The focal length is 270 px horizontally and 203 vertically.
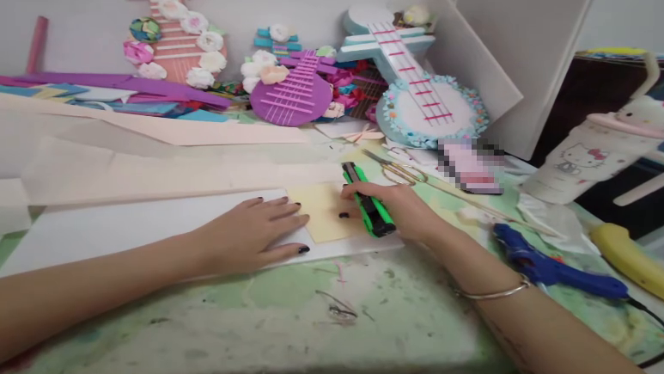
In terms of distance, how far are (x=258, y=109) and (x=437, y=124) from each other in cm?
41.5

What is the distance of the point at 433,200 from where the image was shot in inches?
18.78

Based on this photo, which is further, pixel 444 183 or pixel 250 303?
pixel 444 183

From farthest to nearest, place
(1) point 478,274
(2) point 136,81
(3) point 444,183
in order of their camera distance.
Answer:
1. (2) point 136,81
2. (3) point 444,183
3. (1) point 478,274

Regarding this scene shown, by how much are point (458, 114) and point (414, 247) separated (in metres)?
0.45

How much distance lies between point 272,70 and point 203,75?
190 millimetres

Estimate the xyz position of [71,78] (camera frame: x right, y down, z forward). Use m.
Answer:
(-0.635, -0.348, 0.543)

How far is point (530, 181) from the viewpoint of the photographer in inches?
22.34

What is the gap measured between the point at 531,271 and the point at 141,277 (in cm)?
40.3

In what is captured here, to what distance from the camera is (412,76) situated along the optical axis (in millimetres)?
620

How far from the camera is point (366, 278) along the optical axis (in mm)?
317

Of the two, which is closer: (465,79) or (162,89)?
(162,89)

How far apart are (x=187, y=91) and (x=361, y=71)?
0.47 meters

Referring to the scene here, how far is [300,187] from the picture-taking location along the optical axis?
1.366ft

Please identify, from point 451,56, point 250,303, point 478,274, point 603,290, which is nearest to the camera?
point 250,303

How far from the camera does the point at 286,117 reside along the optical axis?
609 mm

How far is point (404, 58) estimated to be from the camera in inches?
24.57

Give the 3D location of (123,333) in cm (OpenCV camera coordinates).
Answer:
(-16.7, 15.5, 22.0)

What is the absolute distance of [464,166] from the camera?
55.8 centimetres

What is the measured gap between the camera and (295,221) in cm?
32.3

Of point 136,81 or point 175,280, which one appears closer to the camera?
point 175,280

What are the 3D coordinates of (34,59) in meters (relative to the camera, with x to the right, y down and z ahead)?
(-0.820, -0.463, 0.592)

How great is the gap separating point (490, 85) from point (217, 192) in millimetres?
647
